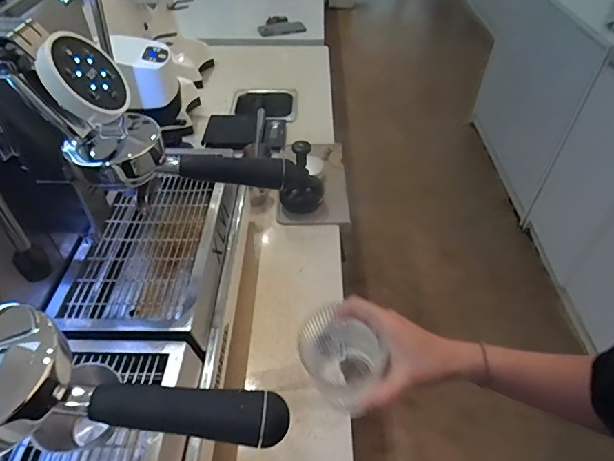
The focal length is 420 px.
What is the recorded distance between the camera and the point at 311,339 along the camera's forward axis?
15.09 inches

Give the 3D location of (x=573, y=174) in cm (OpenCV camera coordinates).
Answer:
(85.7, -18.1, 136.3)

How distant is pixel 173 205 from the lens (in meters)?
0.602

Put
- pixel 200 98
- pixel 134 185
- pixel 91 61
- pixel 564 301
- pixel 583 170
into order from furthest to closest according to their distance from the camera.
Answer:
1. pixel 564 301
2. pixel 583 170
3. pixel 200 98
4. pixel 134 185
5. pixel 91 61

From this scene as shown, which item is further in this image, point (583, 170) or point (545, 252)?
point (545, 252)

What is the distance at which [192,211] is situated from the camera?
23.32 inches

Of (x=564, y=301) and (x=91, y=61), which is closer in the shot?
(x=91, y=61)

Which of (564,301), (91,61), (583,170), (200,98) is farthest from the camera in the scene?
(564,301)

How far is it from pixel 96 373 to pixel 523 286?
1.560 m

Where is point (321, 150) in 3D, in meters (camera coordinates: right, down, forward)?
(0.033, -0.180, 0.959)

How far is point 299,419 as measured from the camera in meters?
0.545

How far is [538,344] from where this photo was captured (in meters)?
1.546

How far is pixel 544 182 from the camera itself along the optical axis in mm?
1482

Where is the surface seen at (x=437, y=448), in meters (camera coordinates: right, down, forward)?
(0.375, 0.623, 1.215)

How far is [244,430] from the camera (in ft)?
0.908

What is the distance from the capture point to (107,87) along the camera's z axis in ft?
1.260

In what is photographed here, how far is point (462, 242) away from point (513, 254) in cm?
19.5

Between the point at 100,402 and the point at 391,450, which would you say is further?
the point at 391,450

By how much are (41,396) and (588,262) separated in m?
1.679

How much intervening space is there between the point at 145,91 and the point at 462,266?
126.7cm

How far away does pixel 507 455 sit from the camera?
1.188 metres

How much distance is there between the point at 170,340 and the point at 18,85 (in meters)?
0.278

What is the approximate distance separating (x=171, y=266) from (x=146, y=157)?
6.02 inches
